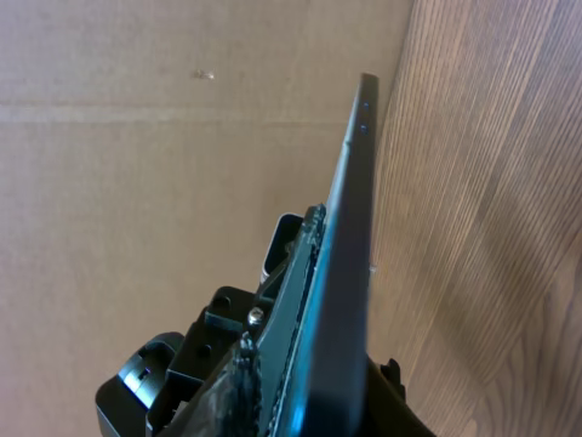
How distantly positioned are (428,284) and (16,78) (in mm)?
449

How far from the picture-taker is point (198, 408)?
6.2 centimetres

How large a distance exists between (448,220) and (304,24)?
0.253 meters

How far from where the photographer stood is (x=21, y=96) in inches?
12.26

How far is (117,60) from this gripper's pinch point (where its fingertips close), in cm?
32.2

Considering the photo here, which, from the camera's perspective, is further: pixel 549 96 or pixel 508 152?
pixel 508 152

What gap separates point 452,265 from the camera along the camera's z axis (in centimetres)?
43.1

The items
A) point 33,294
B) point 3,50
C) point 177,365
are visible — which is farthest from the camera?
point 33,294

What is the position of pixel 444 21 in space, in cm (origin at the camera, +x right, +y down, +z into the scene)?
(15.6, -20.0, 39.0)

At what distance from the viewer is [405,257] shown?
0.497 m

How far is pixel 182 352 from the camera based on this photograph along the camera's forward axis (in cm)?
17.7

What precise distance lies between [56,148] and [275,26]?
22.4 centimetres

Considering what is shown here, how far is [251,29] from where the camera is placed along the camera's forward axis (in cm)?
36.3

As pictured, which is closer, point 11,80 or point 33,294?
point 11,80

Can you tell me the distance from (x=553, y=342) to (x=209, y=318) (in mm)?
325

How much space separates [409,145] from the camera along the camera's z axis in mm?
460

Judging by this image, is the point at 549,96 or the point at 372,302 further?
the point at 372,302

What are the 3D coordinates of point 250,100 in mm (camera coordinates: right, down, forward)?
(-40, -119, 397)

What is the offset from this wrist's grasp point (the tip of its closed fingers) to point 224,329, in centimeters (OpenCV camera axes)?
(-3.4, 1.6, 8.6)

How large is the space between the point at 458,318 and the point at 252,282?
0.839ft

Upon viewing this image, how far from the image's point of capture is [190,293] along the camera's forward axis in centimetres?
48.4

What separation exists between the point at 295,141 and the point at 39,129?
24.1 cm

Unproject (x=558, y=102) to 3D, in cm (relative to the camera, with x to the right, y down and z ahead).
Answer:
(21.8, -9.4, 30.8)

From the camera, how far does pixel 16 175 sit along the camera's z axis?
33.7 cm

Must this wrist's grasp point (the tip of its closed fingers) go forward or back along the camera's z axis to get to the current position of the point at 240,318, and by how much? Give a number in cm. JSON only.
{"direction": "forward", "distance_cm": 8.8}

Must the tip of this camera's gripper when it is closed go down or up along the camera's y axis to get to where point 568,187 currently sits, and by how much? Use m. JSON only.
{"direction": "up", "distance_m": 0.060}

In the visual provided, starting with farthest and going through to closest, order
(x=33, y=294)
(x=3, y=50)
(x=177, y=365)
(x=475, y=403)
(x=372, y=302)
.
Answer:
(x=372, y=302), (x=475, y=403), (x=33, y=294), (x=3, y=50), (x=177, y=365)
